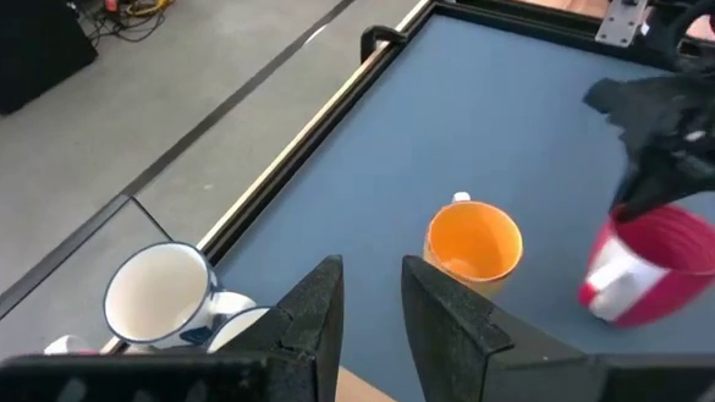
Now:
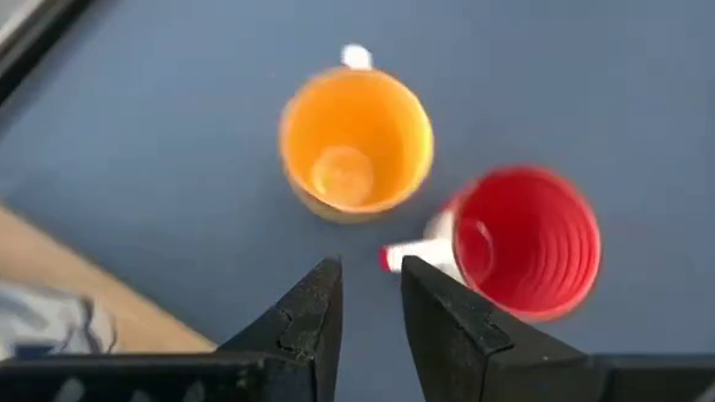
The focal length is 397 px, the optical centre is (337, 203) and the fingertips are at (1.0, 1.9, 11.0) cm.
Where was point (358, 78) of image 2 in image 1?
[467, 205]
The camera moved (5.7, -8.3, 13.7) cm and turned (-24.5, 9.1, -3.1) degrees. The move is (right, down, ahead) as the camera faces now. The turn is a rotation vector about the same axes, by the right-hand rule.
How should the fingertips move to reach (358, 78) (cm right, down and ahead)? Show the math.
Match in image 1: (467, 205)
Lens distortion: small
With the camera's turn undone = (467, 205) rotated by (24.5, -9.1, 3.1) degrees = (412, 34)
Parallax in x = 412 - 358 = 54 px
Pixels from centre = 412 - 337 = 75 px
Depth = (focal length × move right - pixels from centre × move ahead) / parallax = (397 × 5.7 - 75 × 13.7) / 54 = (2262.9 - 1027.5) / 54 = 1235.4 / 54 = 22.9 cm
Right of the camera = (x - centre x) × depth / focal length = (358 - 337) × 22.9 / 397 = 1.2 cm
Down from the camera = (y - centre y) × depth / focal length = (78 - 203) × 22.9 / 397 = -7.2 cm
From the fingertips = (right, down, depth) - fingertips = (1.2, -7.2, 22.9) - (1.0, 1.9, 11.0) = (0.2, -9.1, 11.9) cm
Would closing now pinch that exact spot? no
